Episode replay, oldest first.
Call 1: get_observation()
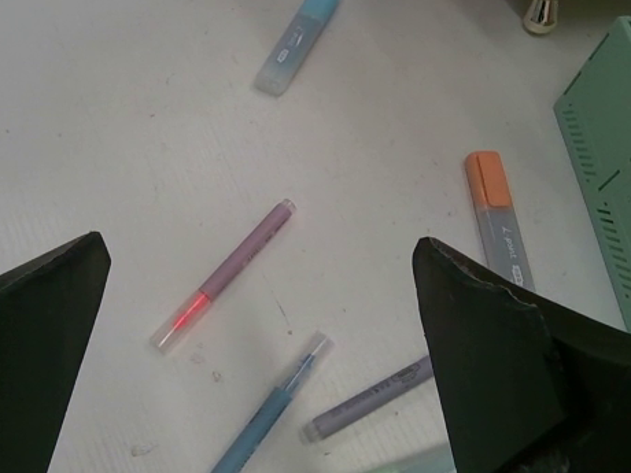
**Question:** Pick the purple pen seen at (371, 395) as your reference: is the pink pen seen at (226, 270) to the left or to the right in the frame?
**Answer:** left

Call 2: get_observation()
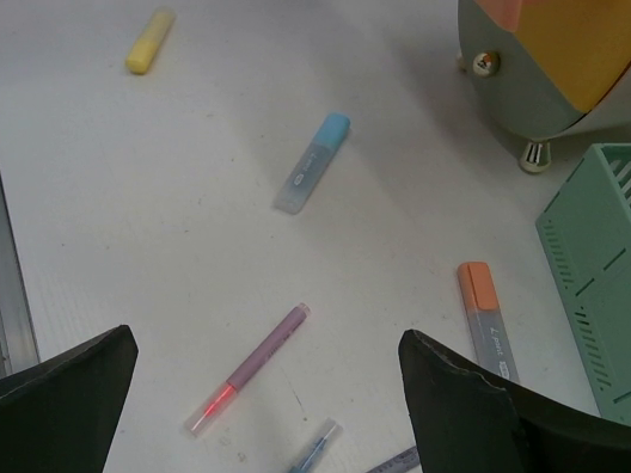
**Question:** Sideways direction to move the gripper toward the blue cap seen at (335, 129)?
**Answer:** right

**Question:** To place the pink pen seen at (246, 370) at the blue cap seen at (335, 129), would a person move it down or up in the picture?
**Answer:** up

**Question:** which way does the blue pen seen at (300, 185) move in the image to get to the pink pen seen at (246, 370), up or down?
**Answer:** down

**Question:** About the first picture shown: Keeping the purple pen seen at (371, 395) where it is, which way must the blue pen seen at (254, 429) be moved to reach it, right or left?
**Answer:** right

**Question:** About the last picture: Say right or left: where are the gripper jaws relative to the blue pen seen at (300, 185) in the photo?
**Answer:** left

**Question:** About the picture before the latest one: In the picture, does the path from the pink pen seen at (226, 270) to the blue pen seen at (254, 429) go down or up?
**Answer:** down

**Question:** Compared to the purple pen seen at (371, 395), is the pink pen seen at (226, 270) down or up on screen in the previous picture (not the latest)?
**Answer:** up

